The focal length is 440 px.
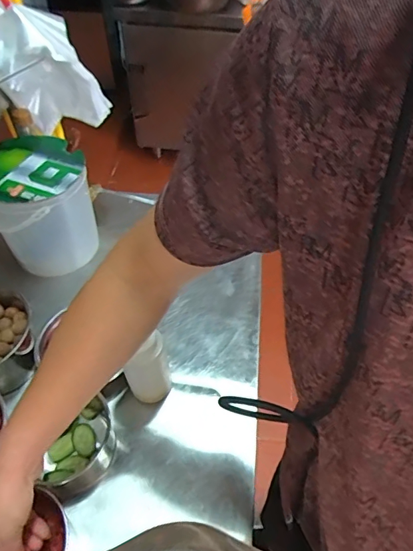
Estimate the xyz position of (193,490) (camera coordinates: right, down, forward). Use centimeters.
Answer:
(-1.8, 30.9, 65.9)

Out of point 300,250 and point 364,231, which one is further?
point 300,250

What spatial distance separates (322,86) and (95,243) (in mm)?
730

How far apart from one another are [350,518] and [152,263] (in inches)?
10.63

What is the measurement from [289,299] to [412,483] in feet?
0.461

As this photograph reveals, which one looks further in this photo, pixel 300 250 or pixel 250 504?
pixel 250 504

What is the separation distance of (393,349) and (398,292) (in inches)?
1.42

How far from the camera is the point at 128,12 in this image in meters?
1.631

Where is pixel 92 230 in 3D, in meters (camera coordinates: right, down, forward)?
(-0.219, -0.087, 0.863)

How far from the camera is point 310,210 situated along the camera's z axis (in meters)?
0.256

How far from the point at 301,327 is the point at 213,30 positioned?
1.712 m

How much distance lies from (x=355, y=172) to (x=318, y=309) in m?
0.113

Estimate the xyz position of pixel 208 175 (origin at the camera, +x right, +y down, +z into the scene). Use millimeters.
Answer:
(2, -69, 303)

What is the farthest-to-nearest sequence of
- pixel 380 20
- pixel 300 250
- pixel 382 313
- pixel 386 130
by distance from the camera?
pixel 300 250, pixel 382 313, pixel 386 130, pixel 380 20

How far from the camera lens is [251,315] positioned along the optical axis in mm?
830

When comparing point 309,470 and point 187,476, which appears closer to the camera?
point 309,470

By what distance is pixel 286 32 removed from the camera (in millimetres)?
213

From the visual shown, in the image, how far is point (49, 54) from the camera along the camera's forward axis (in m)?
0.740

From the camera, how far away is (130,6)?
5.187ft

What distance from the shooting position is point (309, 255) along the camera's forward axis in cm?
28.2

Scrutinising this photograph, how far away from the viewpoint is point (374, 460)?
29.0 cm

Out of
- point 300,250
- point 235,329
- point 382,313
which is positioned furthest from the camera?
point 235,329

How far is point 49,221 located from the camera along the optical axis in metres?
0.767
